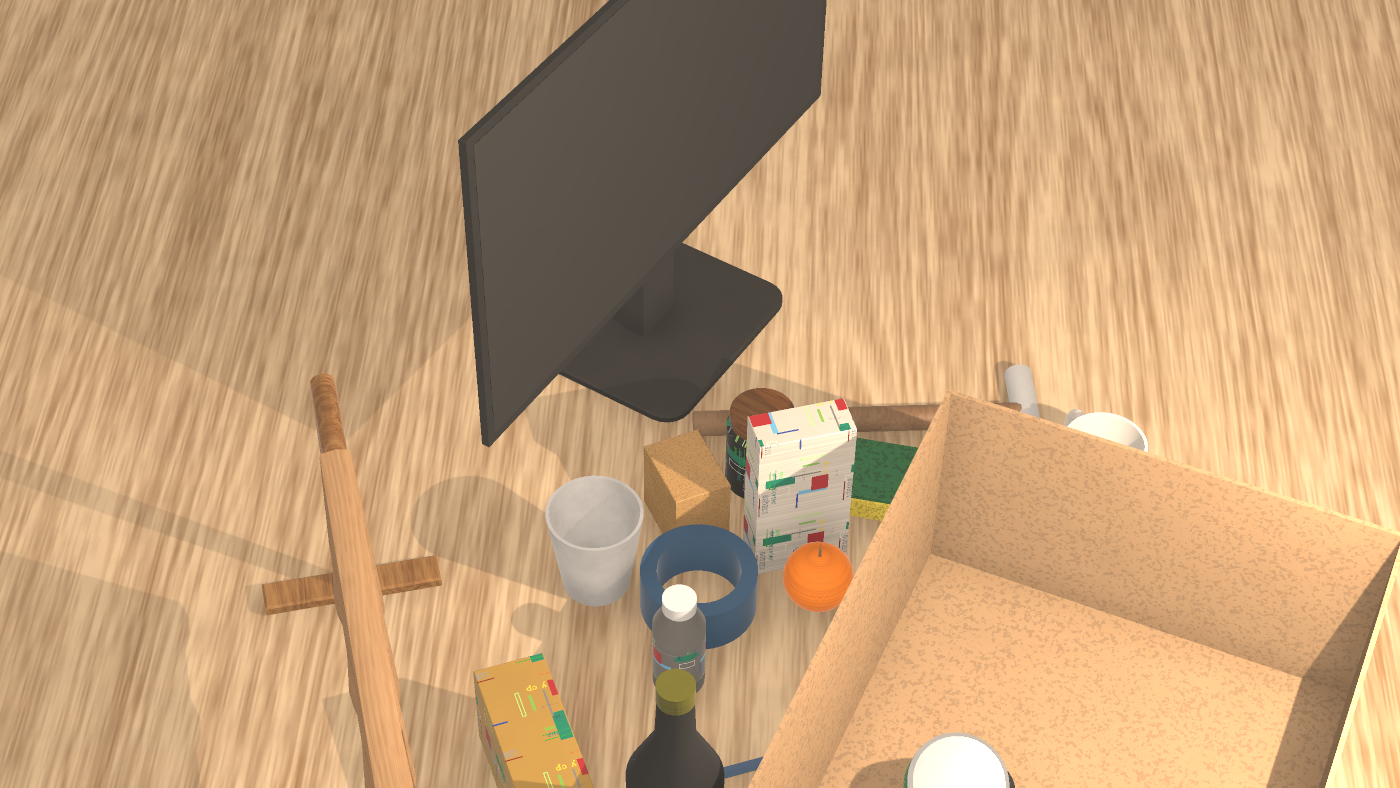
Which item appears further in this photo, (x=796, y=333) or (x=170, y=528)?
(x=796, y=333)

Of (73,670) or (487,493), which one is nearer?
(73,670)

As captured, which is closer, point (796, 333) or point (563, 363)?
point (563, 363)

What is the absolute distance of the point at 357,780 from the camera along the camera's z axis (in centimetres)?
208.9

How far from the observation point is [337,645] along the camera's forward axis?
218.7cm

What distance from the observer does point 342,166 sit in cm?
262.4

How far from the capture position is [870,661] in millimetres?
2137

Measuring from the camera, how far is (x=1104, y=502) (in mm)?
2120

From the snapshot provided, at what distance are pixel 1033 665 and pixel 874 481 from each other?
23.4cm

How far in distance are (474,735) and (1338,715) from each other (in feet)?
2.481

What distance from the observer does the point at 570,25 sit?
2793 millimetres

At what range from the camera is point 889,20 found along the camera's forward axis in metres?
2.807

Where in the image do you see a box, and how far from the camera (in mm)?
[685, 483], 2219 mm

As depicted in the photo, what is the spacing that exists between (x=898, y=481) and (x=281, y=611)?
0.580 meters

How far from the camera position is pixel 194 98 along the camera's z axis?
8.850 feet

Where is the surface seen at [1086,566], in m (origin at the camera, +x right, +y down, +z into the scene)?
(0.346, 0.154, 2.187)

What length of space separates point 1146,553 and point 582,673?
50.8 cm

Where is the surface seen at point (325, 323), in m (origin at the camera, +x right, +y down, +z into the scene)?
(-0.377, -0.071, 2.463)
